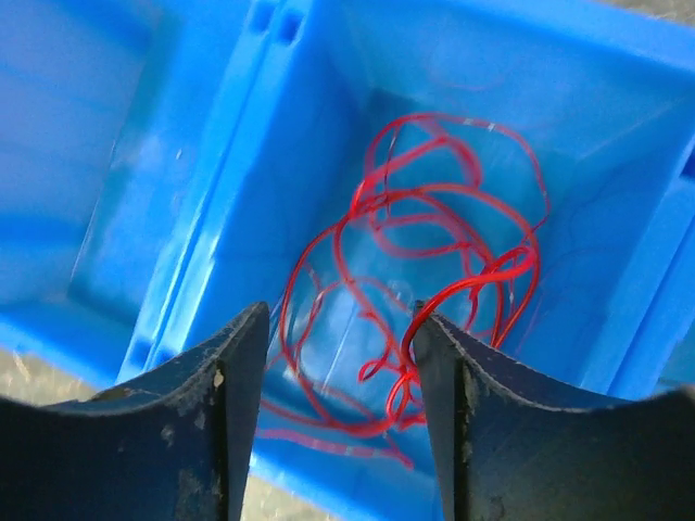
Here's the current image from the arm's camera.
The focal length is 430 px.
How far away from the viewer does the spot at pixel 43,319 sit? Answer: Its depth is about 259mm.
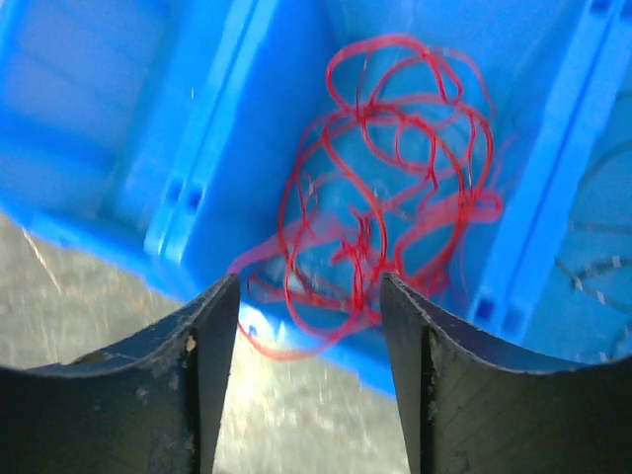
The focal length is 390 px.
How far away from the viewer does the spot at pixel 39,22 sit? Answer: Its depth is about 229mm.
